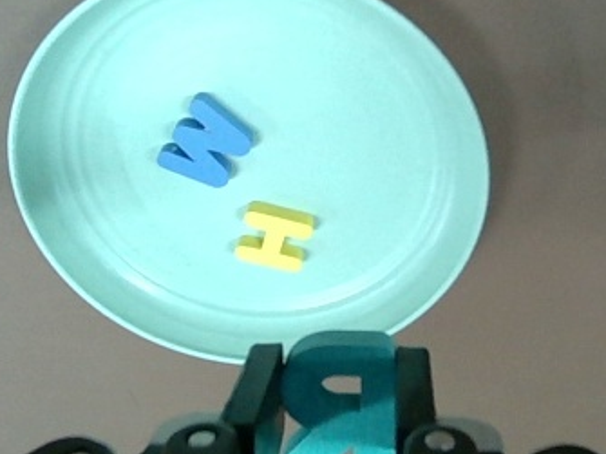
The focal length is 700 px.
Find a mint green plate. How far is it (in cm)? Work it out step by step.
Pixel: (362, 116)
Edges: (16, 198), (475, 110)
Size in pixels = sqrt((475 - 16)^2 + (198 - 110)^2) = 467 px
Real size ≈ 19.5 cm
Depth = focal length * real size / size in pixels = 700 * 19.5 / 467 = 29.2 cm
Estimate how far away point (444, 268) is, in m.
0.32
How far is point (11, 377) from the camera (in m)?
0.38
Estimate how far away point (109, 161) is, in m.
0.31
